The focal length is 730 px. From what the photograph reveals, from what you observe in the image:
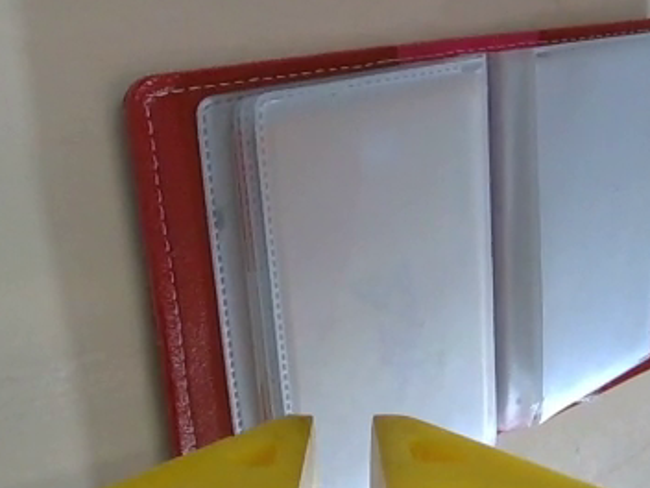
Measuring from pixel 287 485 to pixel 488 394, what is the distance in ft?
0.36

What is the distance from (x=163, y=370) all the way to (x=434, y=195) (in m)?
0.07

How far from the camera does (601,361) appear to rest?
0.647ft

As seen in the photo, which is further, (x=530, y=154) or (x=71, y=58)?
(x=530, y=154)

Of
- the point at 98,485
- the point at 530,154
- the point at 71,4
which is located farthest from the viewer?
the point at 530,154

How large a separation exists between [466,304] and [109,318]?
78 mm

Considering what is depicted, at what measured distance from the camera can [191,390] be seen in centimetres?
13.5

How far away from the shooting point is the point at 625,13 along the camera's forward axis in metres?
0.19

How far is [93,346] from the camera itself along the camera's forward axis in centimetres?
12.9

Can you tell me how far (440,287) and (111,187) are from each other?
73 mm

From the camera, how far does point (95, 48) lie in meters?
0.12

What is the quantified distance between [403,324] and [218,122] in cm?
6.0

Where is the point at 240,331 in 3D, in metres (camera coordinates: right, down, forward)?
(-0.016, 0.016, 0.136)

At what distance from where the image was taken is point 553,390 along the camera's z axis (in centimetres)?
18.7

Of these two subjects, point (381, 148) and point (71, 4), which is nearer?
point (71, 4)

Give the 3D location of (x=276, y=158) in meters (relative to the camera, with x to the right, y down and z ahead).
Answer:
(-0.009, -0.015, 0.129)

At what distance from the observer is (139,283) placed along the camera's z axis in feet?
0.43

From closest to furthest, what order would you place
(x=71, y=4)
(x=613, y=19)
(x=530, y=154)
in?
(x=71, y=4), (x=530, y=154), (x=613, y=19)

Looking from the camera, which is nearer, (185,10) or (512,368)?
(185,10)

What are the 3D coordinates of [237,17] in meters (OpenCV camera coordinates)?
(-0.016, -0.041, 0.129)

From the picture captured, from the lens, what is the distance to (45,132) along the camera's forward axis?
0.12m

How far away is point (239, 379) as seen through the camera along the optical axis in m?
0.14
